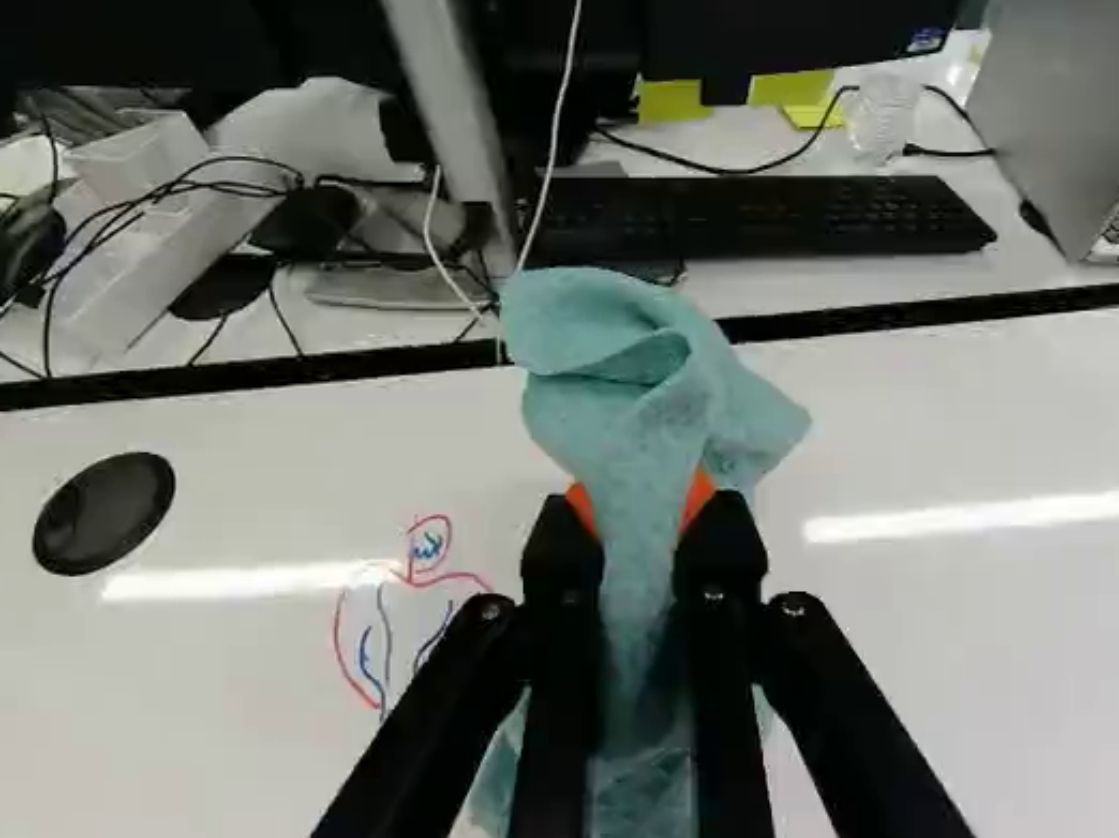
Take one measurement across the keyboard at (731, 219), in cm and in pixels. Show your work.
Real span ≈ 41.3 cm
Edge pixels: (543, 222), (978, 217)
Span in the image = √((978 − 543)² + (222 − 217)²) = 435 px
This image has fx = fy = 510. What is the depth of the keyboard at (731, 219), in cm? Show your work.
Distance from the camera = focal length × real span / span in the image = 510 × 41.3 / 435 = 48.4 cm
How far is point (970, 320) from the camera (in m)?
0.45
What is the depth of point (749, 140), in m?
0.62
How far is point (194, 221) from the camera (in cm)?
44.0
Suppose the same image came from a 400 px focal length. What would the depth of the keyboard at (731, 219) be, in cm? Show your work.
Distance from the camera = focal length × real span / span in the image = 400 × 41.3 / 435 = 38.0 cm
